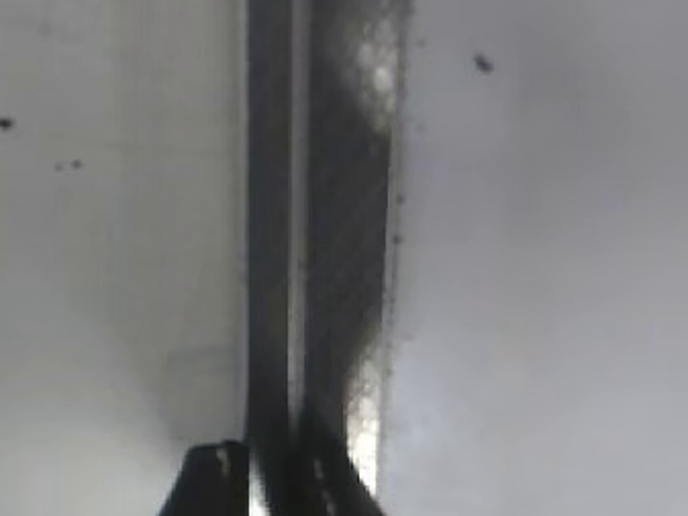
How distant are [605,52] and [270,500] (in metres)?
0.066

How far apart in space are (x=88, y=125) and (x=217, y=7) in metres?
0.019

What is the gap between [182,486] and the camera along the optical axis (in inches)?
4.14

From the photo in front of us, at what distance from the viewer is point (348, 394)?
12.1 centimetres

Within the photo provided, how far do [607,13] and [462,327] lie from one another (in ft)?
0.124

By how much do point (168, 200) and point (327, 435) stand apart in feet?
0.115

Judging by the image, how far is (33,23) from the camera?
100mm

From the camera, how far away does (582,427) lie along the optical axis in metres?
0.127

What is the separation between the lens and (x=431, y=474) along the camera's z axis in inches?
4.96

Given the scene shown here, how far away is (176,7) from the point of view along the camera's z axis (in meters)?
0.102

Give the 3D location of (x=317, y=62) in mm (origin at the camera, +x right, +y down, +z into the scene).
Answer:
(-3, -20, 105)

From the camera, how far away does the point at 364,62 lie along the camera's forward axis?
0.346 feet

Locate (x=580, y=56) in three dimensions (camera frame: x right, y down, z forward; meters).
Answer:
(0.024, -0.021, 0.108)

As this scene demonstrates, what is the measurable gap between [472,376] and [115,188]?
0.156 ft

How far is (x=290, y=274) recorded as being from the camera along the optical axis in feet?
0.375

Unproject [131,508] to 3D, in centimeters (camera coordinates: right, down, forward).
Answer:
(-2.7, 3.1, 12.4)

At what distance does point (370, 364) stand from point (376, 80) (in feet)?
0.111

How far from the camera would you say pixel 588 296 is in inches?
4.72
